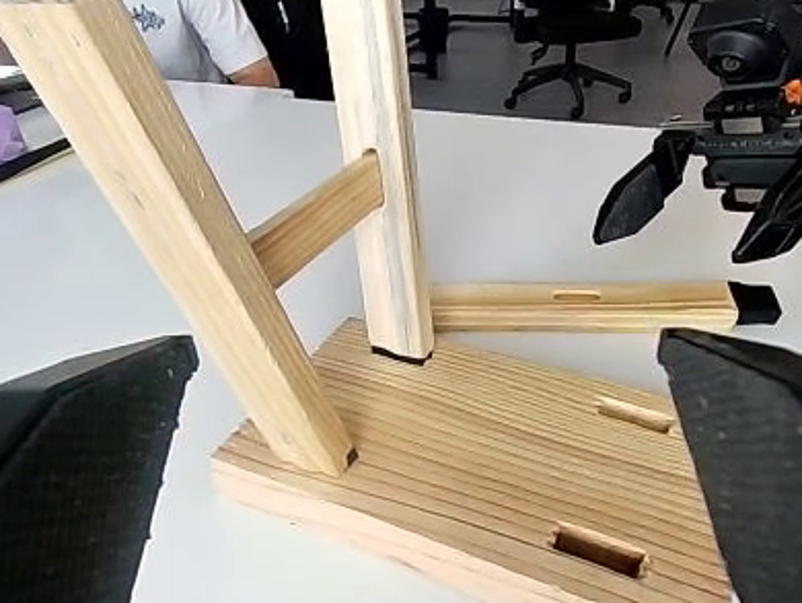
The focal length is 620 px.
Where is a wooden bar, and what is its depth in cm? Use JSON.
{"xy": [79, 46], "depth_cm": 17.4}
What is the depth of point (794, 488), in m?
0.07
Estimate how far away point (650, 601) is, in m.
0.23
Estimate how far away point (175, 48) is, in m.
1.15
